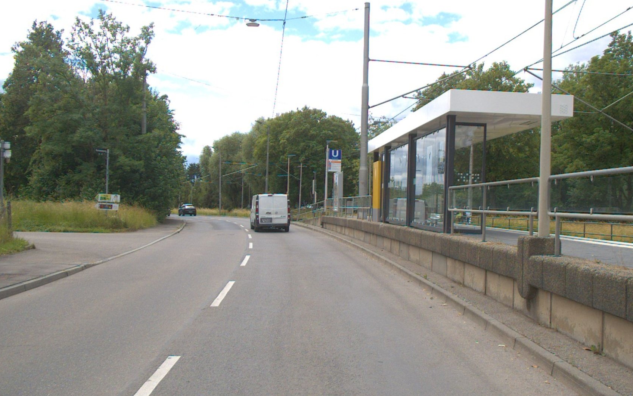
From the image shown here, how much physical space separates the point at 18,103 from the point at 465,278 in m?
46.8

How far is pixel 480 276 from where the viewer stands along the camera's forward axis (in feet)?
31.3

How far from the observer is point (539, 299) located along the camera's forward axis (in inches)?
283

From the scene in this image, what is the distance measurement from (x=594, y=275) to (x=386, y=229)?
1232cm

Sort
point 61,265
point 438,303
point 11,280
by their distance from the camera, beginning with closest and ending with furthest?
point 438,303
point 11,280
point 61,265

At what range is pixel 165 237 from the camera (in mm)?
27069

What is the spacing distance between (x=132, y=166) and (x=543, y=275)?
33.3 meters

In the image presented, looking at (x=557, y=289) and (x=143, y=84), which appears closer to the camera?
(x=557, y=289)

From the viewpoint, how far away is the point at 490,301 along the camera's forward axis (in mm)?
8583

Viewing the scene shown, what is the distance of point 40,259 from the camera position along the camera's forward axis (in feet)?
50.2

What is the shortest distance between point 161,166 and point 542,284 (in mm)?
34581

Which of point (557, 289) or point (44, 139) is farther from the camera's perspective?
point (44, 139)

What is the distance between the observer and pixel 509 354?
20.6 ft

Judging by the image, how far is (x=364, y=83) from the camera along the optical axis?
25129mm

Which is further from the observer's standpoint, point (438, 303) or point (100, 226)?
point (100, 226)

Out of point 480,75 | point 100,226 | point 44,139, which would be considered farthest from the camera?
point 480,75

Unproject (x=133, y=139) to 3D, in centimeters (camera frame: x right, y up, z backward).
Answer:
(-1144, 348, -3809)

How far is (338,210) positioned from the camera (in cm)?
2965

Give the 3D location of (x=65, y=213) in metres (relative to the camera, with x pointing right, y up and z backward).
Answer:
(-11.64, -0.71, -28.47)

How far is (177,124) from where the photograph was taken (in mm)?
49058

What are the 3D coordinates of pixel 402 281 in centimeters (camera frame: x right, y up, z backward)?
(173, -161, -1214)

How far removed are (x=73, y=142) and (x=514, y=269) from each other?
32824 millimetres

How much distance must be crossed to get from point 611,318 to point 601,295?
22 cm
